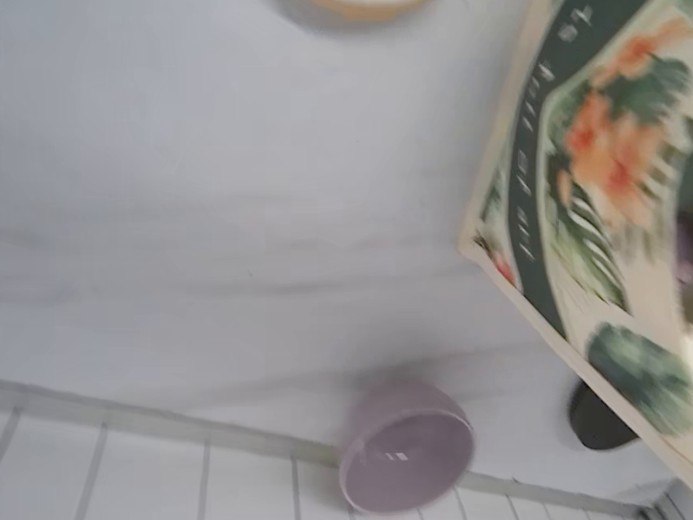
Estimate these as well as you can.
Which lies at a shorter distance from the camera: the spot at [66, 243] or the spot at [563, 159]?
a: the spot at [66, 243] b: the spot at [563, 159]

b: the spot at [563, 159]

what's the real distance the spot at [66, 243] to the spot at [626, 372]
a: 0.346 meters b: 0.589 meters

a: 0.346 meters

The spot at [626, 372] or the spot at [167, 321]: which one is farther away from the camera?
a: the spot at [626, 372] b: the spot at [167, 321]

b: the spot at [167, 321]

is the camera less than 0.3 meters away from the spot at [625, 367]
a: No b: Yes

b: Yes

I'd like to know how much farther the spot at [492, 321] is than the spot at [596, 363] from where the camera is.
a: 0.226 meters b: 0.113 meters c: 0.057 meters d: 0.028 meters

a: 0.226 meters

